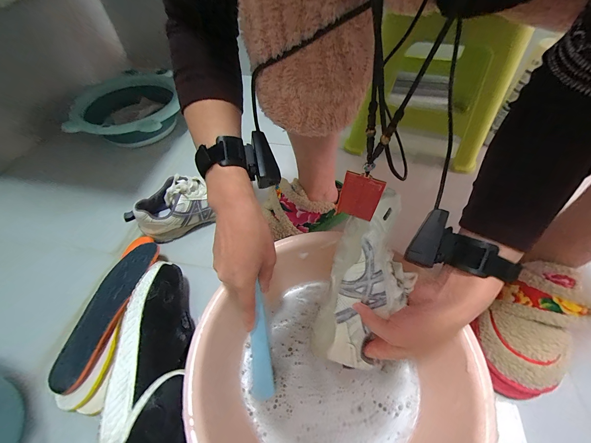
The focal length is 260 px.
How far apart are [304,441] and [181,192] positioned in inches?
17.55

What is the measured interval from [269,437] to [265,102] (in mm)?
420

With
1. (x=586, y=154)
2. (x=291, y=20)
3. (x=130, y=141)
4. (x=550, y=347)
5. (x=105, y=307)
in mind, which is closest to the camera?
(x=291, y=20)

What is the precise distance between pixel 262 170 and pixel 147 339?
28.5 centimetres

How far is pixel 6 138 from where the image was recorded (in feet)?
2.03

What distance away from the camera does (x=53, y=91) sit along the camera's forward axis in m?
0.66

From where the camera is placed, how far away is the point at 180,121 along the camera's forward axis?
0.78 metres

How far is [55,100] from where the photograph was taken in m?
0.69

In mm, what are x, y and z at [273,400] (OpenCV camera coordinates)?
(-31, 249, 356)

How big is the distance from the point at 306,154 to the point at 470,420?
0.38 metres

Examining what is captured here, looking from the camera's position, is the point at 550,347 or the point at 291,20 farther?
the point at 550,347

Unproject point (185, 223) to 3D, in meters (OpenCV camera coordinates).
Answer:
(-0.225, 0.004, 0.523)

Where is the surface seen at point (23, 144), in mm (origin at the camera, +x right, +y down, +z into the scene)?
(-748, -211, 702)

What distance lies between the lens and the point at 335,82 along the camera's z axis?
264 mm

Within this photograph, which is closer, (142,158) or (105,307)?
(105,307)

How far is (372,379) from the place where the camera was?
1.210 ft

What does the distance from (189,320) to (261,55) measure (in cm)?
39.0

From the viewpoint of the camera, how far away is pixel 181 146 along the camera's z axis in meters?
0.72

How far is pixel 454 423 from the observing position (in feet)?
0.94

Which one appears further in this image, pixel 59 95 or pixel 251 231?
pixel 59 95

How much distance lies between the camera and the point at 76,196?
2.073 ft

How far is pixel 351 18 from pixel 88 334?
0.54m

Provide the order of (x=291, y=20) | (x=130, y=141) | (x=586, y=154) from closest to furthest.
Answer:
1. (x=291, y=20)
2. (x=586, y=154)
3. (x=130, y=141)
